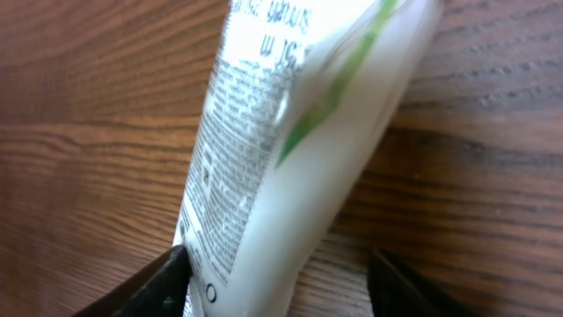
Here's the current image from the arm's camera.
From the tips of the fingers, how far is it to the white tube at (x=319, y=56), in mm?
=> 66
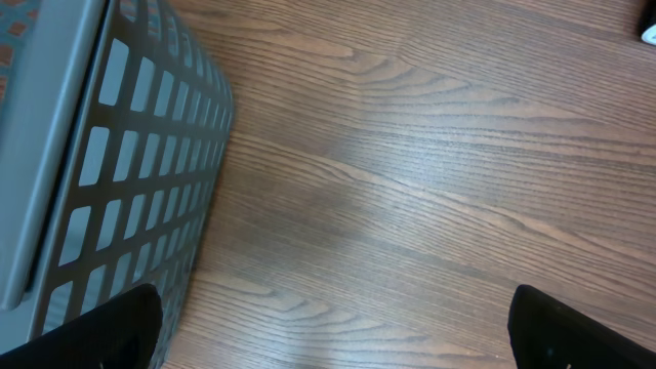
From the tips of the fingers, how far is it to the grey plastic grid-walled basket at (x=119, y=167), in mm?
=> 129
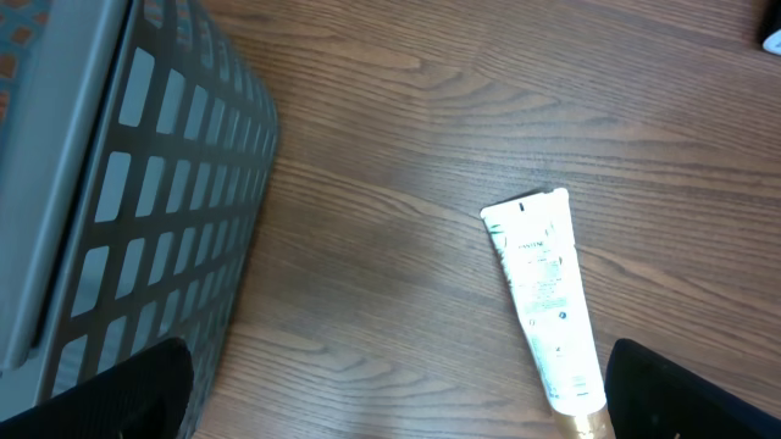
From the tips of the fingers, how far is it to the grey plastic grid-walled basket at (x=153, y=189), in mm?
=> 133
